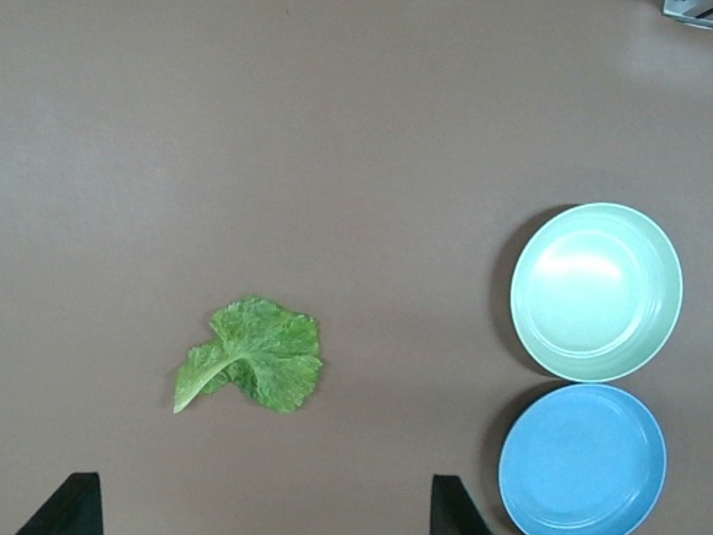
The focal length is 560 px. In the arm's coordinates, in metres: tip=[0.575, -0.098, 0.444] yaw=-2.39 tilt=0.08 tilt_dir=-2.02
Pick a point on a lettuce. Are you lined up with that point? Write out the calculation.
Lettuce: pixel (262, 350)
Where the gripper would land: (260, 330)
Gap right in the image ≈ 0.002 m
Gap up in the image ≈ -0.021 m
Image right, in the arm's axes = (cos(yaw), sin(yaw)) = (cos(-2.39), sin(-2.39)) = (-0.731, -0.683)
Image up, in the arm's axes = (-sin(yaw), cos(yaw)) = (0.683, -0.731)
Move = gap right * image right + gap up * image up = 0.002 * (-0.731, -0.683) + (-0.021) * (0.683, -0.731) = (-0.016, 0.014) m
New position = tip + move = (0.575, -0.098) + (-0.016, 0.014) = (0.559, -0.084) m
Length of the move = sqrt((-0.016)^2 + 0.014^2) = 0.021 m
Lined up (within 0.02 m)? 0.021 >= 0.02, so no
